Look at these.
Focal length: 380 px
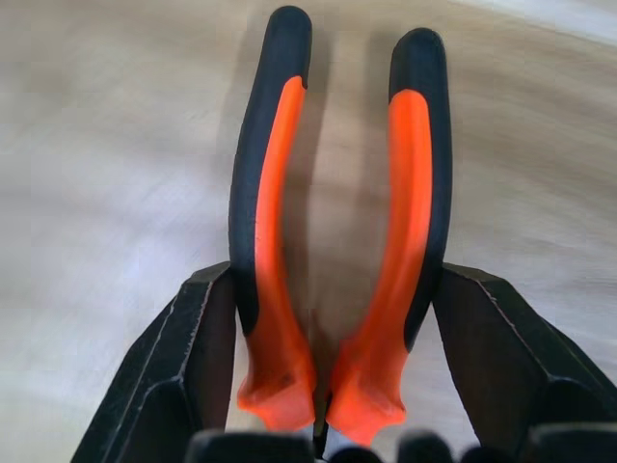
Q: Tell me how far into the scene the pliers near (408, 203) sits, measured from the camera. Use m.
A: Maybe 0.089 m.
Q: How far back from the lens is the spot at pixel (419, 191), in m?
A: I'd say 0.088 m.
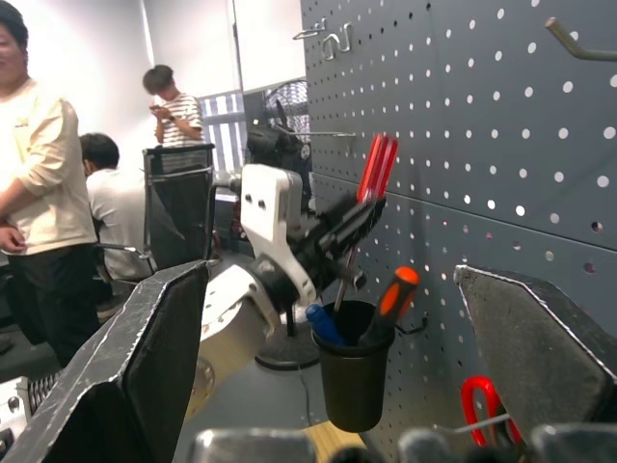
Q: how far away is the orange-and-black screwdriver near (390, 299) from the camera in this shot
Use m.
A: It's about 0.368 m away.
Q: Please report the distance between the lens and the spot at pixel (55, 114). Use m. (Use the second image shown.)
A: It's about 1.185 m away.
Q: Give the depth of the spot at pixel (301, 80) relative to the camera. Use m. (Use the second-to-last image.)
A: The spot at pixel (301, 80) sits about 0.097 m away.
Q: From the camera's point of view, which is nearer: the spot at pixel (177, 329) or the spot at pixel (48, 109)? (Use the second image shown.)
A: The spot at pixel (177, 329) is closest.
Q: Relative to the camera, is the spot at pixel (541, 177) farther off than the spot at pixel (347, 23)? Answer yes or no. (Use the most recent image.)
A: no
